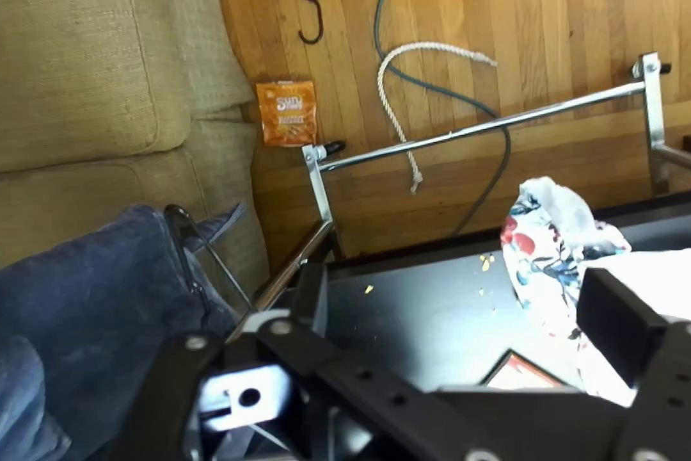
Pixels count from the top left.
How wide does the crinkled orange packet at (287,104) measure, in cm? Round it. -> Approx. 14 cm.
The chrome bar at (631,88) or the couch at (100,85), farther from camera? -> The chrome bar.
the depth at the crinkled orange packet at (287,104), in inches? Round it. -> Approx. 44 in.
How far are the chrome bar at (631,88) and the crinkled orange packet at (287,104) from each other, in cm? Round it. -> Approx. 74 cm.
